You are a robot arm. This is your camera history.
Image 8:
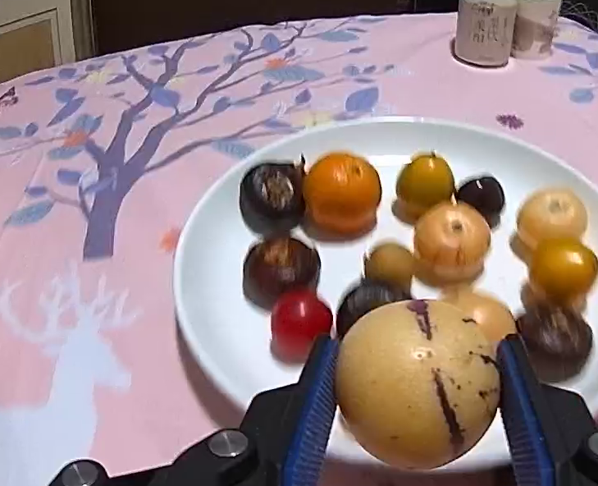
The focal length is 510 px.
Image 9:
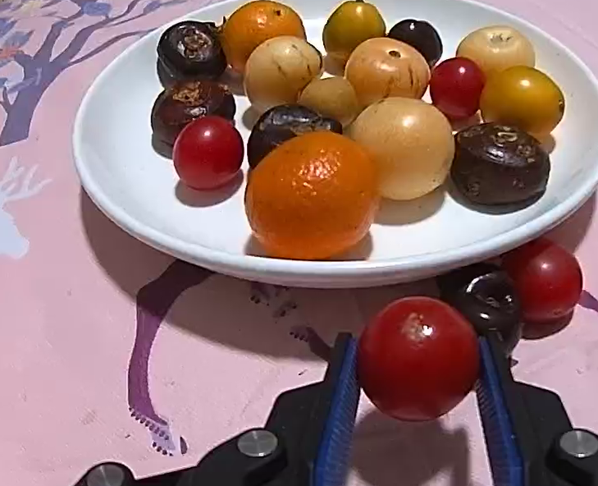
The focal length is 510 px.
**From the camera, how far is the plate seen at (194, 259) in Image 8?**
Roughly 27.2 centimeters.

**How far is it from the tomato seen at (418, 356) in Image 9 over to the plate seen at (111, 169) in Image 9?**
Roughly 15.6 centimeters.

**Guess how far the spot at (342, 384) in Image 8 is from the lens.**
Roughly 11.1 centimeters.

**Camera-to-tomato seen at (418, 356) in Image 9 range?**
Roughly 10.5 centimeters.

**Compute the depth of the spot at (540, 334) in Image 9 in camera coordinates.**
Roughly 15.9 centimeters.

